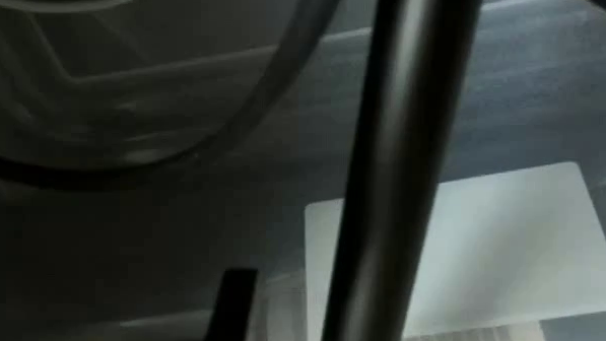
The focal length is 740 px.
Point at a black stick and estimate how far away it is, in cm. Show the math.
Location: (410, 106)
Edges: (358, 117), (448, 138)
Size in pixels = sqrt((448 - 358)**2 + (138 - 117)**2) = 92 px
Physical size ~ 1.7 cm
Distance = focal length * physical size / size in pixels = 740 * 1.7 / 92 = 13.7 cm
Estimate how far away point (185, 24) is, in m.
0.25
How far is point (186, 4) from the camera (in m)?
0.24
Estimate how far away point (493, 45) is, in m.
0.25
